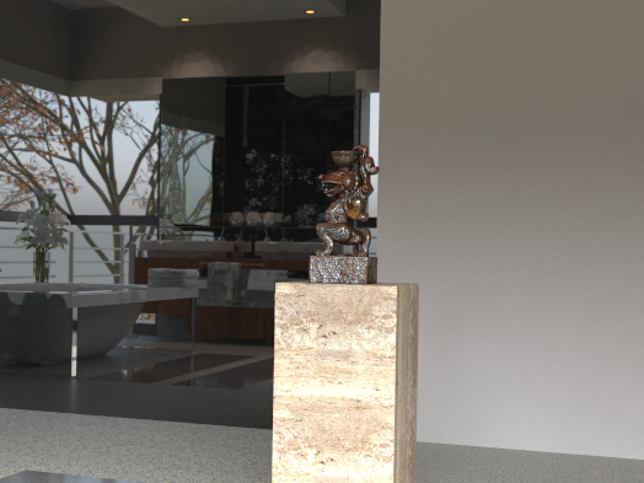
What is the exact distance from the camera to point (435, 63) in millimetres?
4581

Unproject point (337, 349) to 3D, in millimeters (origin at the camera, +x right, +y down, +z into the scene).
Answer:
(38, 280, 2838)

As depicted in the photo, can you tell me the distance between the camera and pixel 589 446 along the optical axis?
4.39 metres

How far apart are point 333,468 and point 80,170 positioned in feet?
8.71

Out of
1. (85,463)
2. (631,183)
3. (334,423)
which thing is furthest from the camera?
(631,183)

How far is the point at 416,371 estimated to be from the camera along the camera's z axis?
3050 millimetres

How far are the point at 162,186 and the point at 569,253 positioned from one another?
1797 millimetres

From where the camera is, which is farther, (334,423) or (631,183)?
(631,183)

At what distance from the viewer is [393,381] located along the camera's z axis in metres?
2.79

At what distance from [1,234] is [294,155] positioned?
1.51 m

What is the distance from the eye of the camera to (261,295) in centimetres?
478

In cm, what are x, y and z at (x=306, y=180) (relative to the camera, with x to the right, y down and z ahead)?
(-7, -27, 473)

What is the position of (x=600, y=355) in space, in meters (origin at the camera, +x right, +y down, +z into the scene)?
(1.09, 0.45, 4.38)

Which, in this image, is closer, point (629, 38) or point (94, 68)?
point (629, 38)

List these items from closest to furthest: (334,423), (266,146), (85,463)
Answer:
(334,423), (85,463), (266,146)

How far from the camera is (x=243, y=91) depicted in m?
4.81

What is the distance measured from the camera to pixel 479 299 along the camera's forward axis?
4.51 metres

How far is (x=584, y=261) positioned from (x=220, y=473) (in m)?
1.68

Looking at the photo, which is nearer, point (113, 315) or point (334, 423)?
point (334, 423)

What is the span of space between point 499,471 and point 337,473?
1335mm

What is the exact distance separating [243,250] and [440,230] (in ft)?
2.85

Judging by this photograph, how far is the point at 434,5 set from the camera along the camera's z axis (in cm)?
458

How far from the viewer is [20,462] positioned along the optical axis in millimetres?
3849
